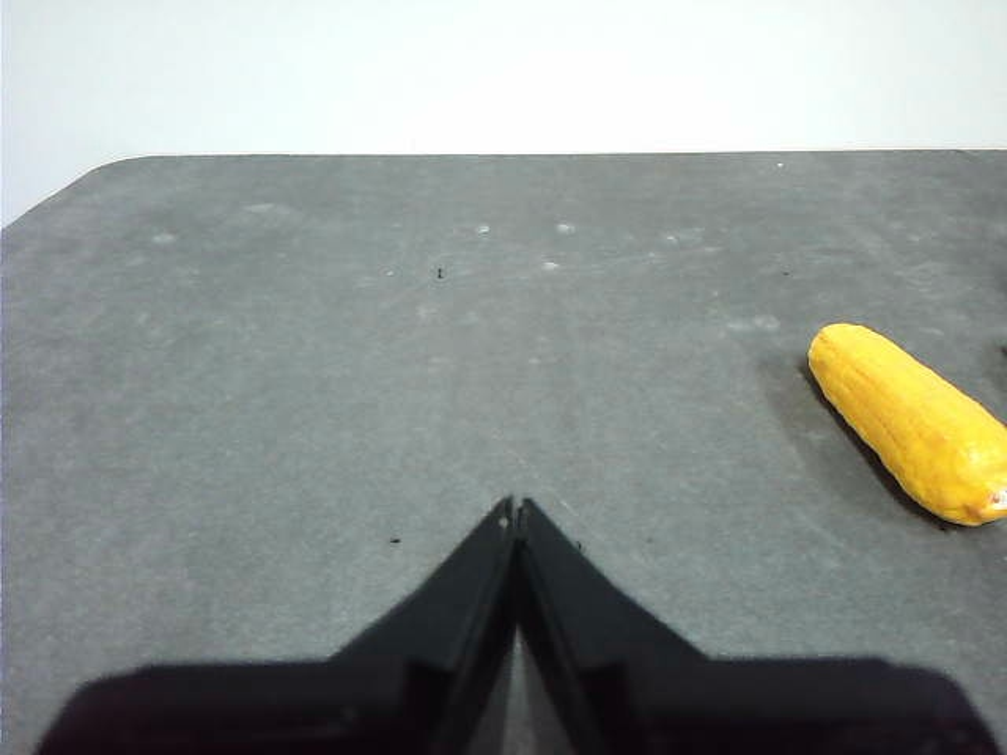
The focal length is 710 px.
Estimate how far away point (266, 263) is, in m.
0.49
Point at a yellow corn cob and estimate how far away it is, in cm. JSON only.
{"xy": [911, 419], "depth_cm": 29.3}
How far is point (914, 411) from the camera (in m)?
0.29
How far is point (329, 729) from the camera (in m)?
0.05
